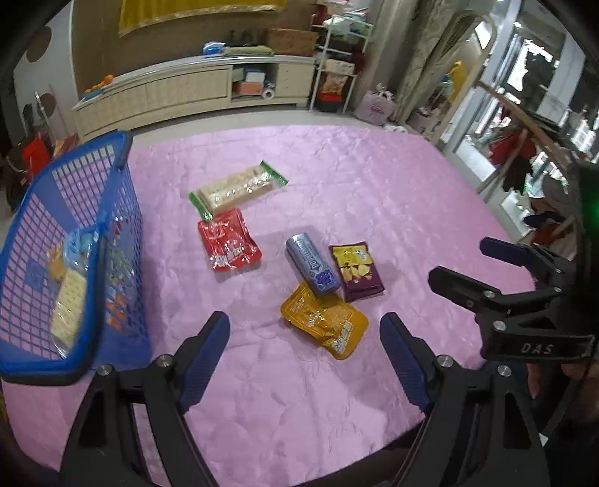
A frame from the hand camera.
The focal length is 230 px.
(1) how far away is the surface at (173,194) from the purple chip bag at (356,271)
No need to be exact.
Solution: 276 millimetres
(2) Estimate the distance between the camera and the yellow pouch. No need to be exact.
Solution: 226 millimetres
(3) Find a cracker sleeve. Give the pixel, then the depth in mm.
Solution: (238,189), 301 millimetres
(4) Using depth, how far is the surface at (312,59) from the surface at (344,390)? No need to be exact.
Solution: 1692 millimetres
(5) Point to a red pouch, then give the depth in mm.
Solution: (229,245), 254 millimetres
